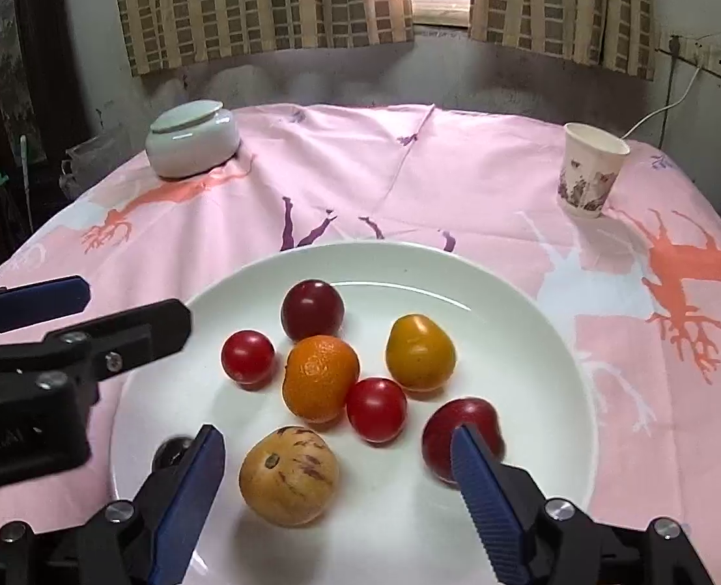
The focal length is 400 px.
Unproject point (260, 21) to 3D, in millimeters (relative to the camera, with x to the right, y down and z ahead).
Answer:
(-252, -734, 872)

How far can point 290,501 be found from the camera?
150mm

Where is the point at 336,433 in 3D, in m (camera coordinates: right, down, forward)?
(-0.013, 0.075, 0.205)

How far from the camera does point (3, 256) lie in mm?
1310

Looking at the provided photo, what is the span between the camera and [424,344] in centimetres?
20.6

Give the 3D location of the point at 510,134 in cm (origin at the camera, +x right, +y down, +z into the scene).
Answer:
(22.0, -23.4, 52.6)

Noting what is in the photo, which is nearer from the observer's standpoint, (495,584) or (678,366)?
(495,584)

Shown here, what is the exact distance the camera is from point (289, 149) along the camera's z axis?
0.52 metres

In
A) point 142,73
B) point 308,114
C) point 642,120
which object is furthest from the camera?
point 142,73

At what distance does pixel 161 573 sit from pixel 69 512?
191mm

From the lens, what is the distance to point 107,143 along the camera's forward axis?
933mm

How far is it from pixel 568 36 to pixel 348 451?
94.4 cm

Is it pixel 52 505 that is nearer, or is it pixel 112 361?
pixel 112 361

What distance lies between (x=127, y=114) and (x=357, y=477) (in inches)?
63.47

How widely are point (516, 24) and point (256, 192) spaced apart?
30.85 inches

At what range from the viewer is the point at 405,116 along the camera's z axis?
0.58 m

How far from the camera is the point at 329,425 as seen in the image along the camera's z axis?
20.9cm

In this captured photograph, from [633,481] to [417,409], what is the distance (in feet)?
0.45

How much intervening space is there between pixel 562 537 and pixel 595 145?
390 millimetres

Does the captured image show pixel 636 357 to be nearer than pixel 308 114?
Yes

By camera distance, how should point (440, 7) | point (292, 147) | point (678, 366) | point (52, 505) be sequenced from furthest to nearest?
point (440, 7), point (292, 147), point (678, 366), point (52, 505)

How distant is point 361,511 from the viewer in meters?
0.17

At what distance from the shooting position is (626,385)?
0.21 metres
